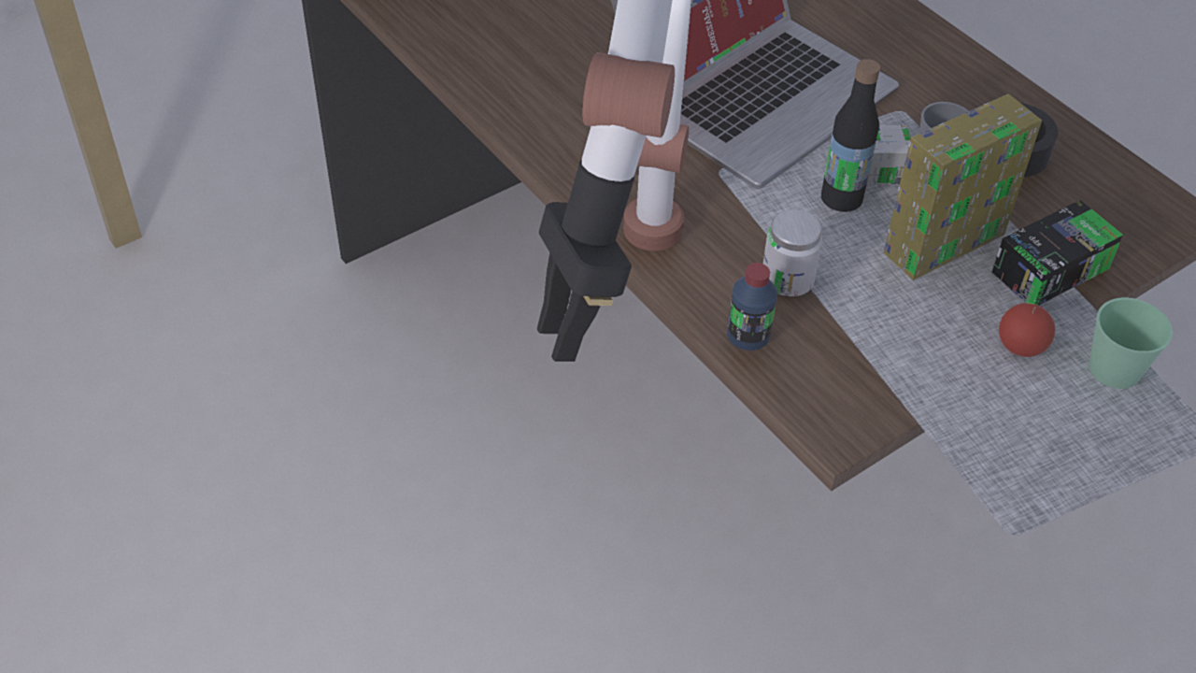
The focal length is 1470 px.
From this photo, how wide is the cup at (1131, 333)? Tell me briefly.
Edge to edge, the cup at (1131, 333) spans 0.11 metres.
Compared to 0.031 metres, is the jar wider?
Yes
Length of the jar? Tell me briefly.
The longest side of the jar is approximately 0.11 metres.
Say how far the cup at (1131, 333) is from the jar at (793, 251). Tell me briefly.
From the cup at (1131, 333) to the jar at (793, 251) it is 0.44 metres.
